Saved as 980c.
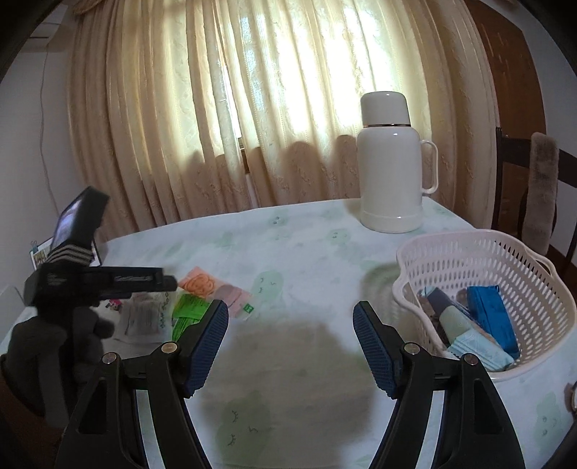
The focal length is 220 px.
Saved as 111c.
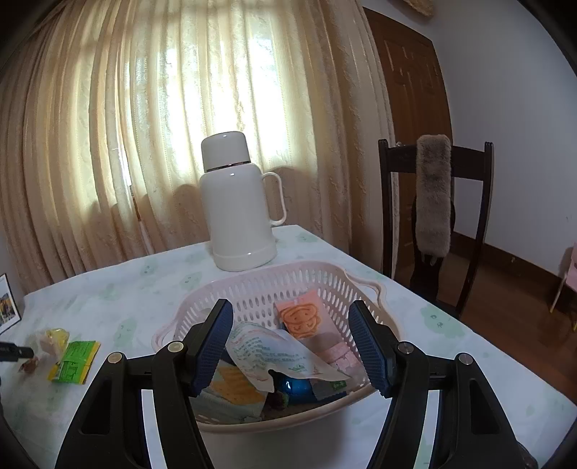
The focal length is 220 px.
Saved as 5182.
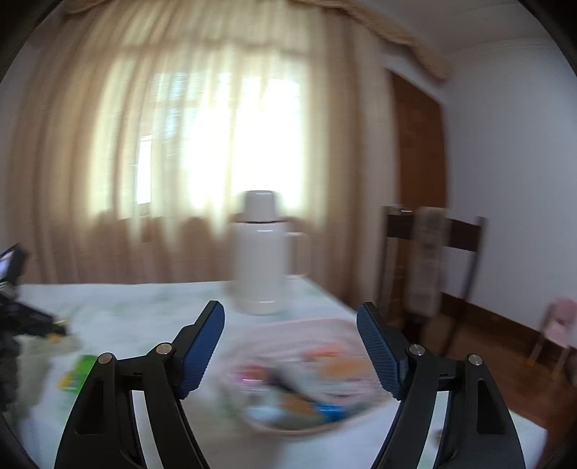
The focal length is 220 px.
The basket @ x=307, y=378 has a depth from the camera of 18.7 cm.
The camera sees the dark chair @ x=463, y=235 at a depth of 56.1 cm.
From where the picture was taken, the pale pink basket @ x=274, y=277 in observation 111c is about 23.4 cm away.
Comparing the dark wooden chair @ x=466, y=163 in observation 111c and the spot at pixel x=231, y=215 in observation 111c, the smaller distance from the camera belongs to the spot at pixel x=231, y=215 in observation 111c.
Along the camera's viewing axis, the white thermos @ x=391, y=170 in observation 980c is 32.0 cm out.
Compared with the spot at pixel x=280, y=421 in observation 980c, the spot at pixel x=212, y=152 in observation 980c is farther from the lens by 69.0 cm.
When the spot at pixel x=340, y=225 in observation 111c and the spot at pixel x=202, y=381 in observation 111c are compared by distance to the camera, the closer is the spot at pixel x=202, y=381 in observation 111c.
